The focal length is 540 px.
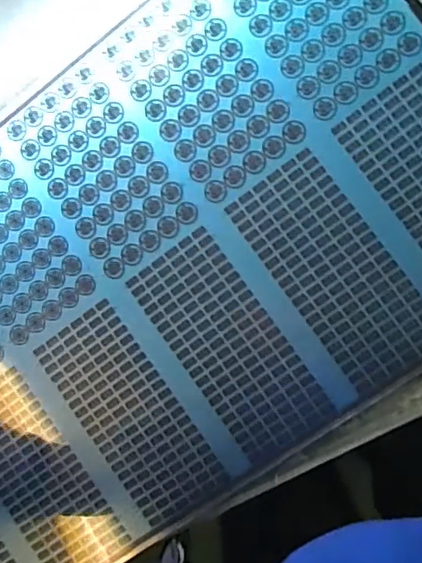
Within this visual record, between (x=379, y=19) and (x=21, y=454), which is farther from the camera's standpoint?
(x=21, y=454)

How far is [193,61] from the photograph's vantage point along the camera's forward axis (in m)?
0.411

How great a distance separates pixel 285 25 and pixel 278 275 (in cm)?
18.9

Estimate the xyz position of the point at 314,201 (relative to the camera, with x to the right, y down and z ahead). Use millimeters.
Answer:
(77, -61, 409)

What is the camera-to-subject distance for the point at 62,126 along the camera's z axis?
0.427 meters

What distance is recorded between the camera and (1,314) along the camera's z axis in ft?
1.463

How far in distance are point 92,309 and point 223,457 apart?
156mm

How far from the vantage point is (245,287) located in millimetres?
420

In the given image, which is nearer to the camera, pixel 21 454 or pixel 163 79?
pixel 163 79

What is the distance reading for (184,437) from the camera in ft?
1.443

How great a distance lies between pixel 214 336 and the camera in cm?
42.8

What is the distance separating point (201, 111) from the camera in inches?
16.28

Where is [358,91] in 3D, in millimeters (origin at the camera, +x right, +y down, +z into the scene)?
(109, -141, 400)

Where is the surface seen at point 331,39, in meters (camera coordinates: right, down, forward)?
(0.089, -0.181, 0.399)

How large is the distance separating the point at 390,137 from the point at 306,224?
87 mm

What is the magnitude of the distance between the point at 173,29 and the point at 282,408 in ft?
0.999

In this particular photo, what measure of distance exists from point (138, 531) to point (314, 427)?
0.169 metres

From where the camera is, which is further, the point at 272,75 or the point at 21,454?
the point at 21,454

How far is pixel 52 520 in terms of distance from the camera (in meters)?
0.458

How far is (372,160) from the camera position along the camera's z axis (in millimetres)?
403

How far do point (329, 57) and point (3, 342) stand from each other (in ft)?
1.139
